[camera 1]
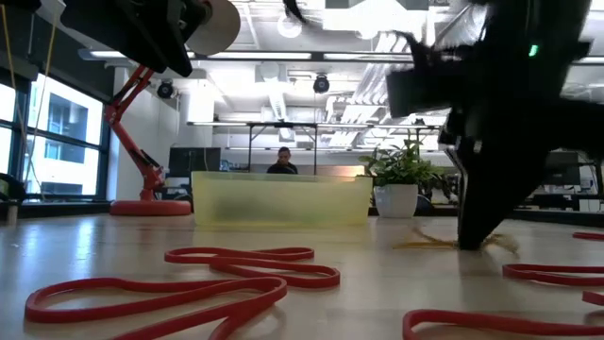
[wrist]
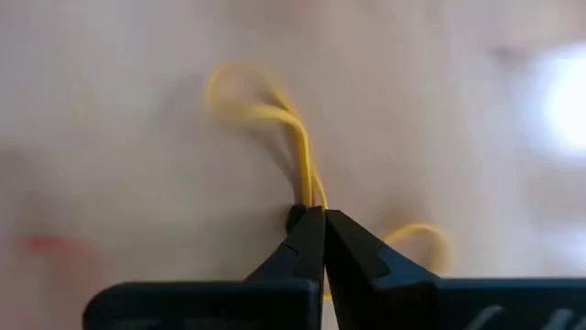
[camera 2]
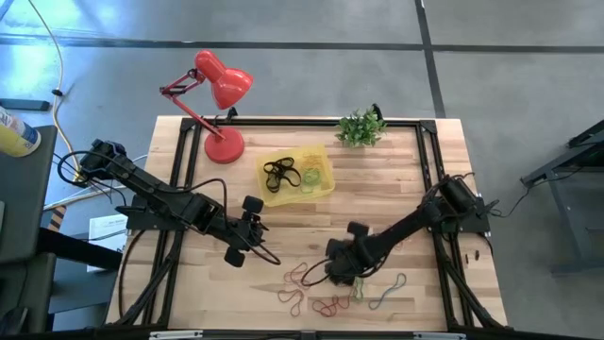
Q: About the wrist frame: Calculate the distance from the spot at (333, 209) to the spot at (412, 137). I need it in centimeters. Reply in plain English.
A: About 4.1 cm.
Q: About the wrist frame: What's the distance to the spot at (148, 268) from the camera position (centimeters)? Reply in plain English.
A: I'd say 10.0 cm.
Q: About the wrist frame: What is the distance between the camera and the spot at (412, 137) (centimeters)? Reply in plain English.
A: About 11.4 cm.
